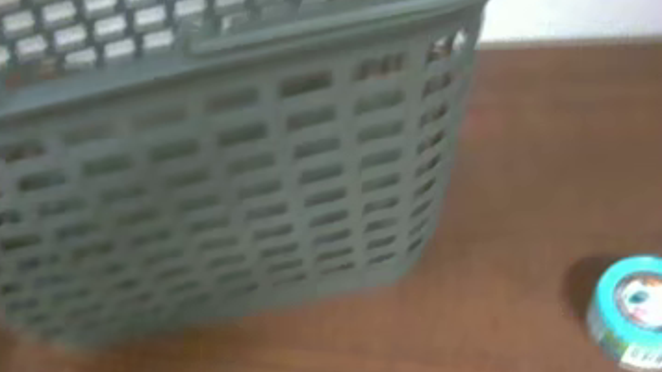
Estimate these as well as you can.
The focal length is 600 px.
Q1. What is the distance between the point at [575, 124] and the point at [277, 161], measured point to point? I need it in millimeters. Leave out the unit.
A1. 375

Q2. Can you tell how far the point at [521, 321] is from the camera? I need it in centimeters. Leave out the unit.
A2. 45.9

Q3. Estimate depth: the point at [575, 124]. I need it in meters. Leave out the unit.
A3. 0.591

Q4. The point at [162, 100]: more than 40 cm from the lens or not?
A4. No.

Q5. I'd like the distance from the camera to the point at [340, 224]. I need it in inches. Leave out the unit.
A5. 15.5

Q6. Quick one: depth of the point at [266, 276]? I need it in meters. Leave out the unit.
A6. 0.430

